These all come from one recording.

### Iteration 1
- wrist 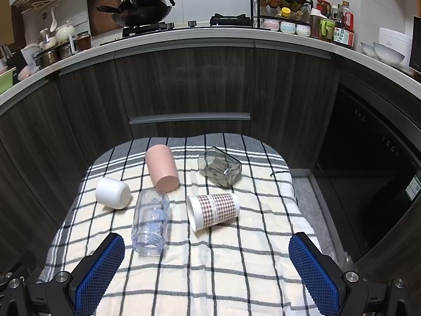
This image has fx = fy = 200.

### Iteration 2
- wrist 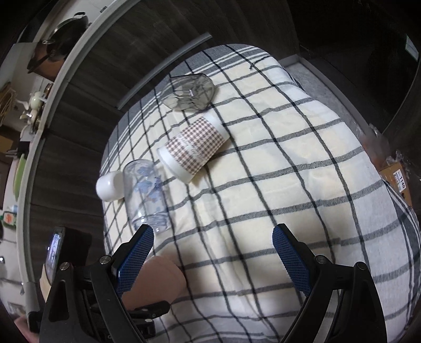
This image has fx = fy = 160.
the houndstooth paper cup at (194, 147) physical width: 56 mm.
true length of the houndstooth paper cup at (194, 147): 92 mm.
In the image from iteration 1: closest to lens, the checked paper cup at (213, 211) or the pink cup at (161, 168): The checked paper cup.
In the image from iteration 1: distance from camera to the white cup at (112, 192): 392 mm.
